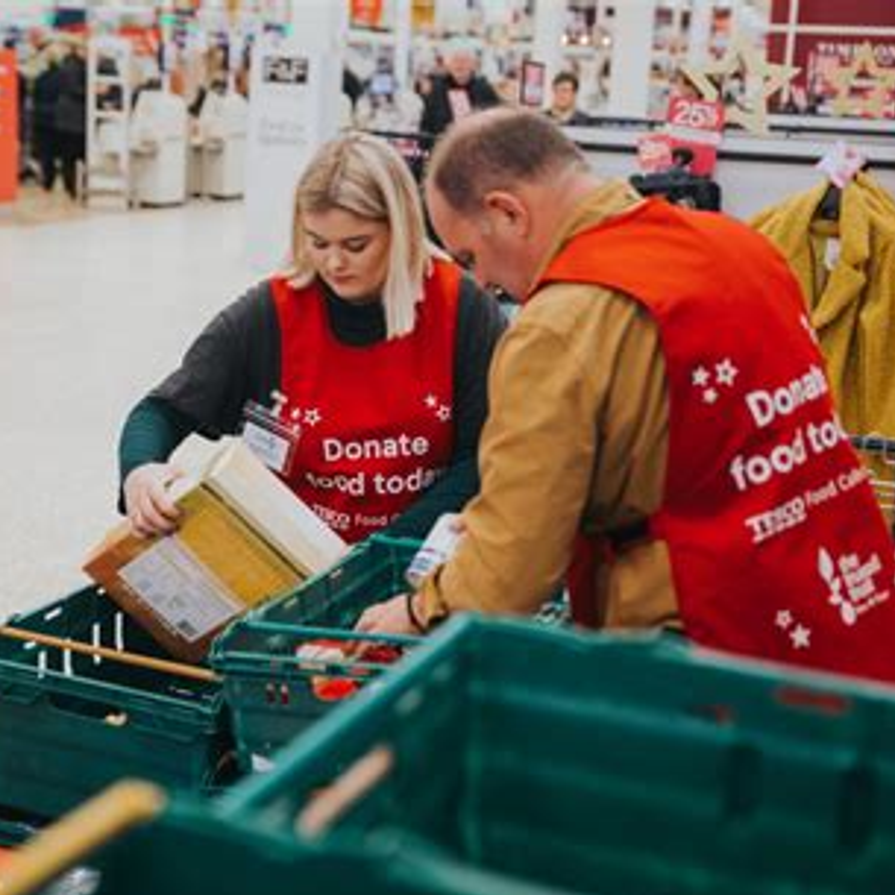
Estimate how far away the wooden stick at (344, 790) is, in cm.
86.3
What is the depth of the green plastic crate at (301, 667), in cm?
194.1
